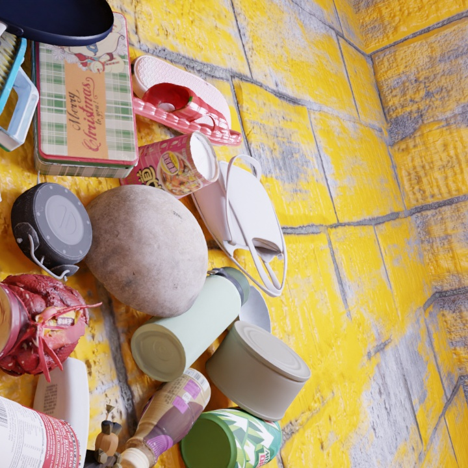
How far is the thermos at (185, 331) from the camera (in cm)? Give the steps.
Edge pixels: (141, 370), (240, 271)
Physical size parallel to the image plane ≈ 18.7 cm
Apparent size = √((240 − 141)² + (370 − 271)²) = 140 px
Focal length ≈ 600 px
Distance from the camera = focal length × physical size / apparent size = 600 × 18.7 / 140 = 80.1 cm
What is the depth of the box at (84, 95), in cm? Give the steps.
Edge pixels: (114, 12), (118, 177)
Physical size parallel to the image plane ≈ 19.0 cm
Apparent size = √((118 − 114)² + (177 − 12)²) = 165 px
Distance from the camera = focal length × physical size / apparent size = 600 × 19.0 / 165 = 69.1 cm
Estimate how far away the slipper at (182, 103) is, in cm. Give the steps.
Edge pixels: (133, 90), (239, 132)
Physical size parallel to the image plane ≈ 17.9 cm
Apparent size = √((239 − 133)² + (132 − 90)²) = 114 px
Distance from the camera = focal length × physical size / apparent size = 600 × 17.9 / 114 = 94.2 cm
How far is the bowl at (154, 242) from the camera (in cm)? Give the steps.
Edge pixels: (148, 186), (148, 315)
Physical size parallel to the image plane ≈ 15.4 cm
Apparent size = 315 − 186 = 129 px
Distance from the camera = focal length × physical size / apparent size = 600 × 15.4 / 129 = 71.6 cm
